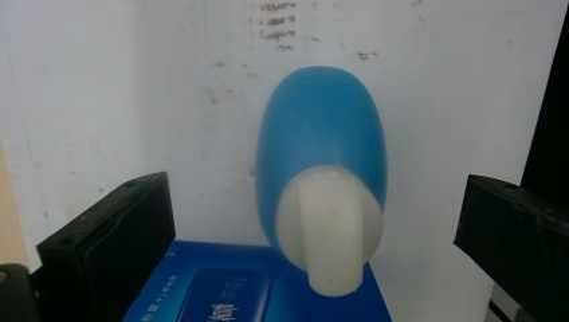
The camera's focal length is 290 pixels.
> Report the depth value at the blue box seen at <259, 285>. No need to be exact.
about 24 centimeters
> From where the camera stands, is the surface at <456, 34> or the white cap seen at <330, 227> closer?
the white cap seen at <330, 227>
> So how far away from us is the blue bottle seen at <322, 144> in this picture? No need to be exact.
about 10 centimeters
> Please identify which of the surface at <301, 260> and the surface at <482, 148> is nearest the camera.
the surface at <301, 260>
> Please tell me the depth of the surface at <48, 58> as seen from the camera. No need to be exact.
about 26 centimeters
> Looking at this photo, what's the depth of the surface at <294, 124>? No need to be exact.
about 11 centimeters
> Say the depth of the surface at <104, 74>. No need to be exact.
about 26 centimeters
> How far from the camera would you say the surface at <215, 244> is? No need to be exact.
about 30 centimeters
